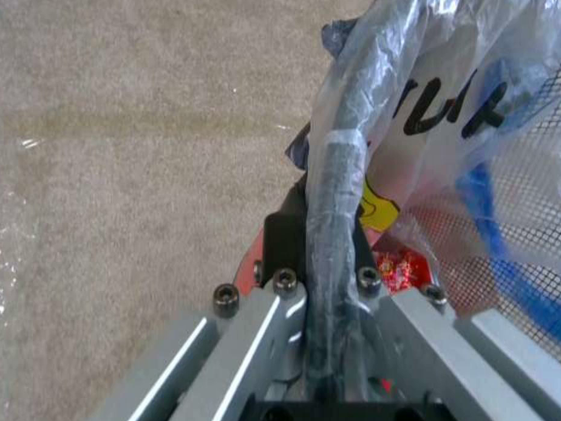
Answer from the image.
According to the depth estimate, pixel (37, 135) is 45 centimeters from the camera.
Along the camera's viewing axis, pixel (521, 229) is 19 centimeters out.
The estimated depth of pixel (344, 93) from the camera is 11 centimeters.
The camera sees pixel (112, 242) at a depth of 42 centimeters.
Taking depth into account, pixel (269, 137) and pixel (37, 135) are 37 centimeters apart.
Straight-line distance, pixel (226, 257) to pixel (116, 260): 15 centimeters.
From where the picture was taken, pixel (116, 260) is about 41 centimeters away.
